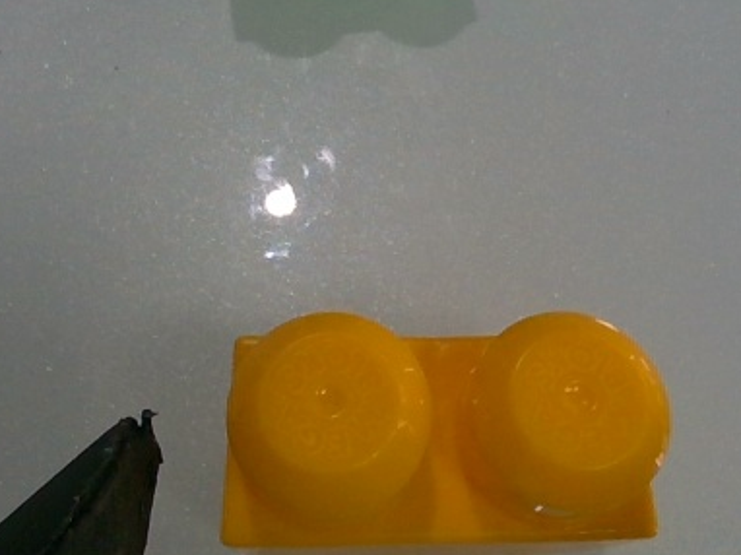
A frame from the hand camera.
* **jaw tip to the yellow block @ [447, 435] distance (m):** 0.007
